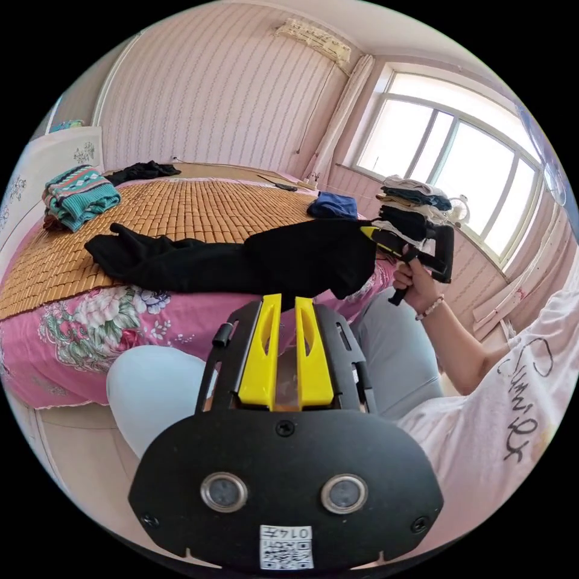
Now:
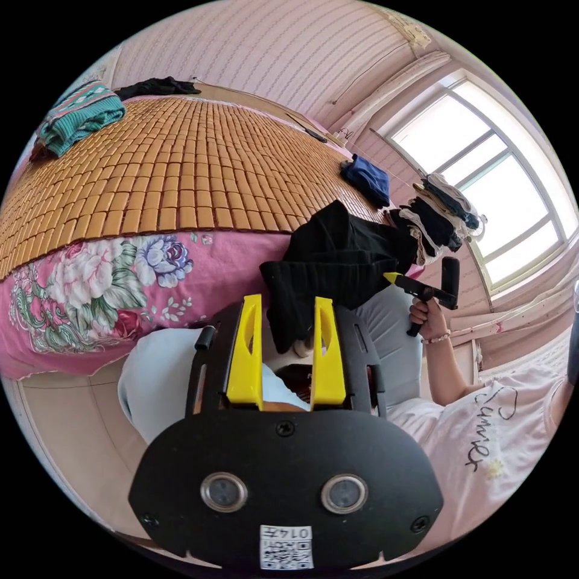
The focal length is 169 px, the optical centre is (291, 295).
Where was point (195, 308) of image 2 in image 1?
[173, 328]
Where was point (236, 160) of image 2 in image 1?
[207, 225]
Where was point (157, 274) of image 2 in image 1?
[147, 305]
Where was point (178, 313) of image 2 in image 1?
[162, 333]
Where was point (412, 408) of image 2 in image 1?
[425, 408]
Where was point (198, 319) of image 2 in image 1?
[177, 337]
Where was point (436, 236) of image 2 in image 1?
[412, 231]
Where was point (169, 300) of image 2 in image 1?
[155, 322]
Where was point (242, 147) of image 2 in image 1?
[213, 214]
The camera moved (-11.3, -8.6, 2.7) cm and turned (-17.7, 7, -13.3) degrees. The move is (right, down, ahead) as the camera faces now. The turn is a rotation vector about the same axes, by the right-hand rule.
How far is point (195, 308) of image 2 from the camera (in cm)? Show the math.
Match in image 1: (173, 328)
Lens distortion: too large to triangulate
Depth ≈ 20.1 cm
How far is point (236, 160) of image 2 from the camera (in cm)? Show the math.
Match in image 1: (207, 225)
Lens distortion: too large to triangulate
Depth ≈ 32.0 cm
